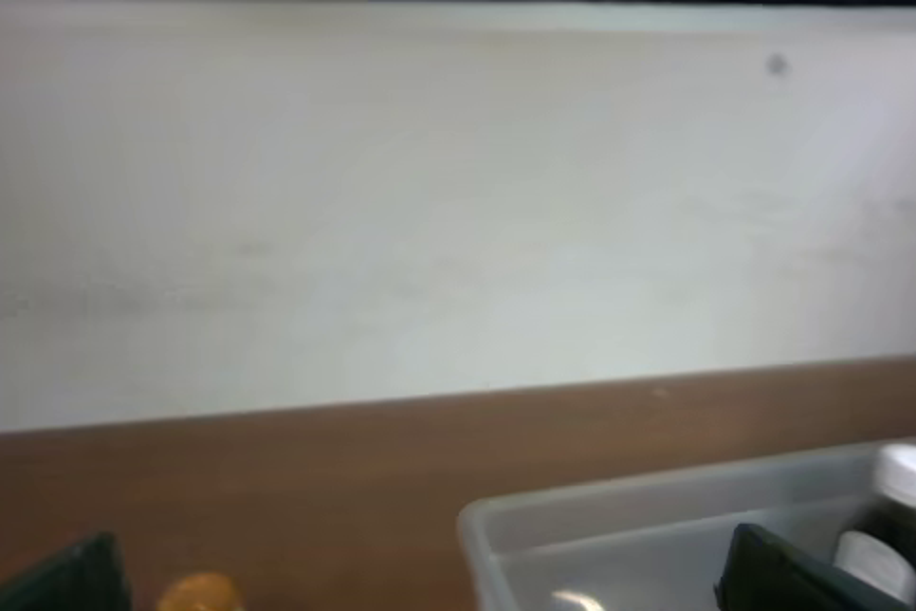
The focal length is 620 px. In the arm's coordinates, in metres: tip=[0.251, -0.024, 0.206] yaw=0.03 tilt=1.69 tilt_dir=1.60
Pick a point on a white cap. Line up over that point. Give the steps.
White cap: pixel (915, 473)
Spot straight below the gripper: below the image
Offset right in the image ~ 0.250 m
Offset up in the image ~ 0.197 m
Image right, in the arm's axes = (cos(yaw), sin(yaw)) = (cos(0.03), sin(0.03)) = (1.000, 0.030)
Image up, in the arm's axes = (-sin(yaw), cos(yaw)) = (-0.030, 1.000)
Move = offset right * image right + offset up * image up = 0.250 * (1.000, 0.030) + 0.197 * (-0.030, 1.000) = (0.244, 0.205) m
Goal = tip + move = (0.251, -0.024) + (0.244, 0.205) = (0.495, 0.181) m
Distance to move = sqrt(0.244**2 + 0.205**2) = 0.319 m
Lined up before the move (within 0.02 m)? 0.319 >= 0.02, so no
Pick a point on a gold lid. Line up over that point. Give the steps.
Gold lid: pixel (198, 604)
Spot straight below the gripper: below the image
Offset right in the image ~ -0.124 m
Offset up in the image ~ 0.183 m
Image right, in the arm's axes = (cos(yaw), sin(yaw)) = (cos(0.03), sin(0.03)) = (1.000, 0.030)
Image up, in the arm's axes = (-sin(yaw), cos(yaw)) = (-0.030, 1.000)
Move = offset right * image right + offset up * image up = -0.124 * (1.000, 0.030) + 0.183 * (-0.030, 1.000) = (-0.129, 0.179) m
Goal = tip + move = (0.251, -0.024) + (-0.129, 0.179) = (0.122, 0.155) m
Distance to move = sqrt((-0.129)**2 + 0.179**2) = 0.221 m
Lined up before the move (within 0.02 m)? 0.221 >= 0.02, so no
